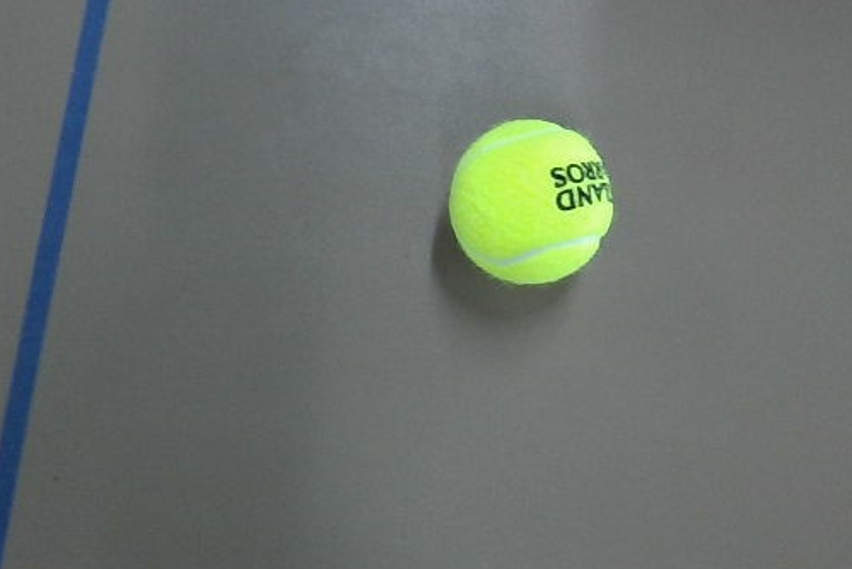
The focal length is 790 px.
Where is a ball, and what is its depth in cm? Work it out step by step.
Pixel: (530, 197)
Edge pixels: (449, 202), (612, 202)
Apparent span = 612 - 449 = 163 px
Actual span ~ 6.2 cm
Depth = focal length * actual span / apparent span = 790 * 6.2 / 163 = 30.0 cm
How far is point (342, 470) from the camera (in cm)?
32.4
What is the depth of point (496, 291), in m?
0.34
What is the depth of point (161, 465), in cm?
31.8
